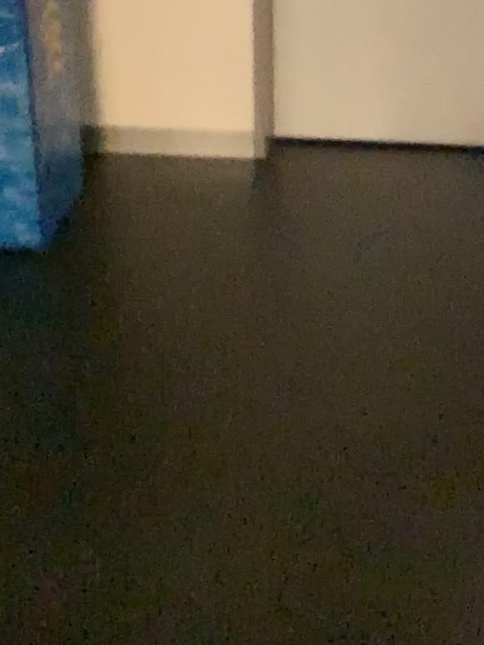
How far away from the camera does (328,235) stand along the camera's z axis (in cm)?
334

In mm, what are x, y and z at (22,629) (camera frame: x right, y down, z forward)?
(-331, 461, 2141)

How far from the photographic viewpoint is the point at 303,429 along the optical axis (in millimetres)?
2607

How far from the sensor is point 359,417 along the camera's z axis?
2.64 metres

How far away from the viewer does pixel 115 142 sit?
3.85 meters

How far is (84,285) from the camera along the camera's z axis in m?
3.14

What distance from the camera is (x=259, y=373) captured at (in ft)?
9.17

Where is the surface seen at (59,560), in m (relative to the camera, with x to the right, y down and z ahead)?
(-0.29, 0.38, 2.28)

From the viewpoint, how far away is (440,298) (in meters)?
3.05

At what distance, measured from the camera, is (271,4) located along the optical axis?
3710mm

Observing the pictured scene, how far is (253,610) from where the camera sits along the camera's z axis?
2.16 meters
